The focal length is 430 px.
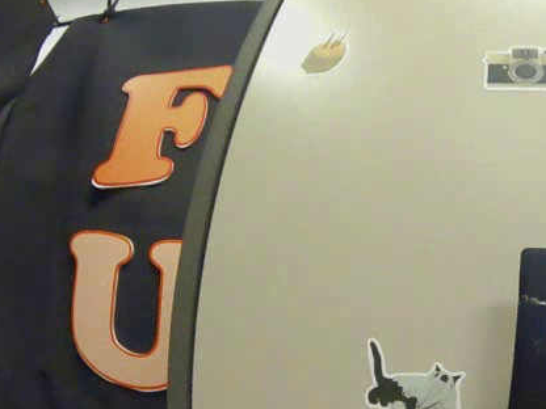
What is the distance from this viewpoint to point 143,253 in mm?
711

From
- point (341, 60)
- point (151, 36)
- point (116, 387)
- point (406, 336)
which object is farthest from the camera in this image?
point (151, 36)

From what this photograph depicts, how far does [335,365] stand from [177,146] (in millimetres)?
644

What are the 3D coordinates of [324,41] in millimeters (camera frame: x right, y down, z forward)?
(31, -146, 309)

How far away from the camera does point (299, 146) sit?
0.905 ft

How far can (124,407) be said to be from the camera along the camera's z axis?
66.2 centimetres

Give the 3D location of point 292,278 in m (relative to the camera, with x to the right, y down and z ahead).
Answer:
(0.010, 0.049, 0.246)

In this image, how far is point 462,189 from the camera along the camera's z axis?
23.1 centimetres

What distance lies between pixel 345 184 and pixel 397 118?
62mm

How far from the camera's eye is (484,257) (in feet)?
0.70

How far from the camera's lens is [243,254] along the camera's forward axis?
0.26 m

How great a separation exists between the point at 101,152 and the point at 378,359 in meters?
0.75

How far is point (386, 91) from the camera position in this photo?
274 mm

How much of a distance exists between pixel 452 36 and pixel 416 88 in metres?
0.07

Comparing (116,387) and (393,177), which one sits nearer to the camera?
(393,177)

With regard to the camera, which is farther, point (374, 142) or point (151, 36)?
point (151, 36)

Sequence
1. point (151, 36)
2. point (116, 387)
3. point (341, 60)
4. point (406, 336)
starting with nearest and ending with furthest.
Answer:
point (406, 336) → point (341, 60) → point (116, 387) → point (151, 36)

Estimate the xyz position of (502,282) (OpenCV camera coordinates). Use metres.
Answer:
(0.126, 0.048, 0.204)

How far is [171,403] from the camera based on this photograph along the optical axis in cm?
24.1

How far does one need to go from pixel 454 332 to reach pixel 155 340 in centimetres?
58.5

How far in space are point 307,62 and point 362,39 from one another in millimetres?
47

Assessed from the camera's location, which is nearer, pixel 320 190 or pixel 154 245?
pixel 320 190

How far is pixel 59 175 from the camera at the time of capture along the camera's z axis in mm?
804
